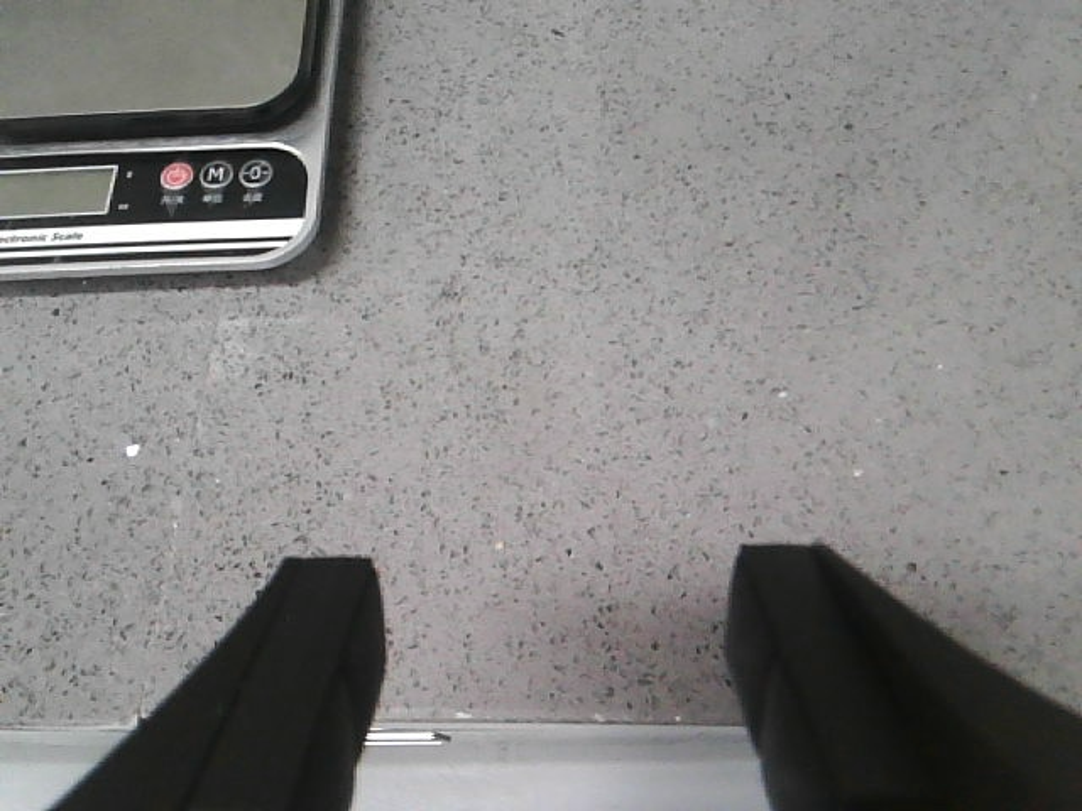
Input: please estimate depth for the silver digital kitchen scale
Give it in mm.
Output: Roughly 312 mm
